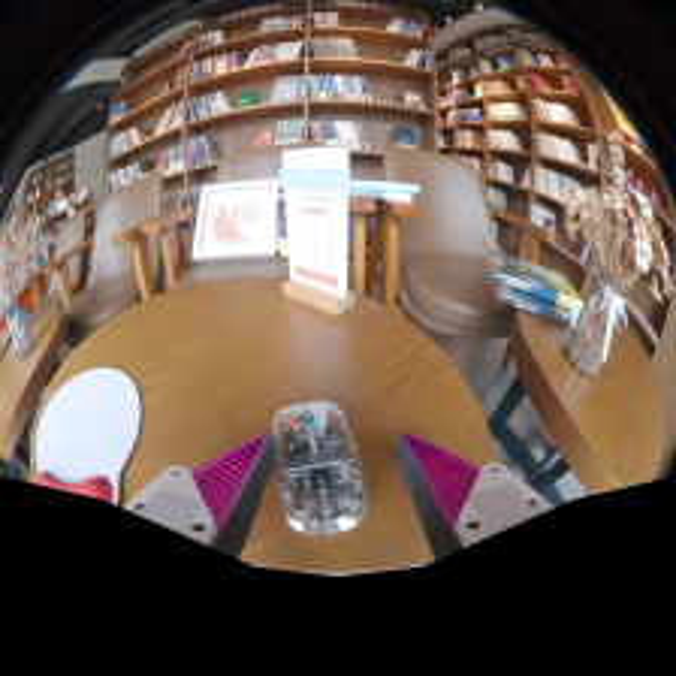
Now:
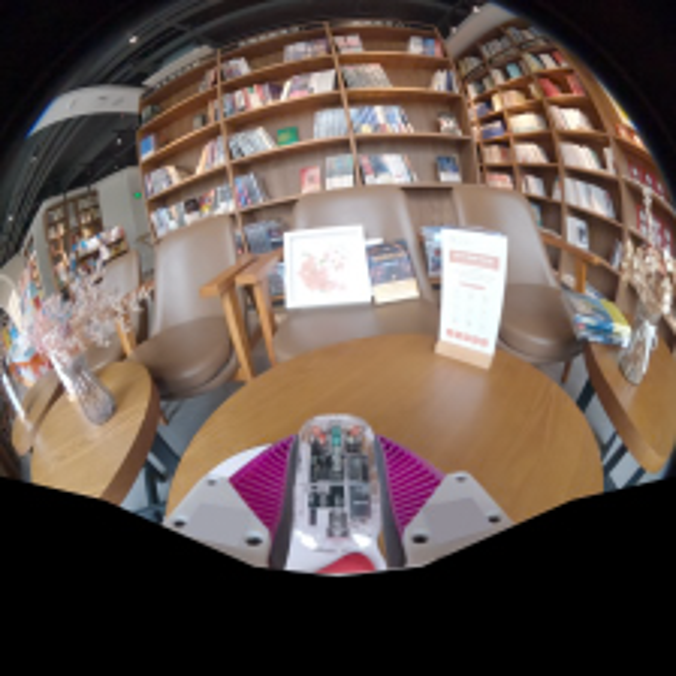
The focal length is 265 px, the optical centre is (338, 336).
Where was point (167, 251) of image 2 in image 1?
[106, 208]
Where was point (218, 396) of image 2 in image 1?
hidden
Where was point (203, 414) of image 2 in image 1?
hidden
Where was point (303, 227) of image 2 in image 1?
[223, 181]
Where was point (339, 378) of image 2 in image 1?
[175, 314]
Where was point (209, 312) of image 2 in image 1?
[133, 265]
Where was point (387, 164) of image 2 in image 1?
[338, 130]
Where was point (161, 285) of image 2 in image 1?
[98, 239]
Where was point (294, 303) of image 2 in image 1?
[200, 253]
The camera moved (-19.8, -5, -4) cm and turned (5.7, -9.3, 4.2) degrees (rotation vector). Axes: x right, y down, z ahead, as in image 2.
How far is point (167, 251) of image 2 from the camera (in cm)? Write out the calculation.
In image 1: (106, 208)
Lens distortion: too large to triangulate
Depth by eye ≈ 99.5 cm
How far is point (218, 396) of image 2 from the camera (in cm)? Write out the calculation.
In image 1: hidden, so can't triangulate
Depth by eye ≈ 127.3 cm
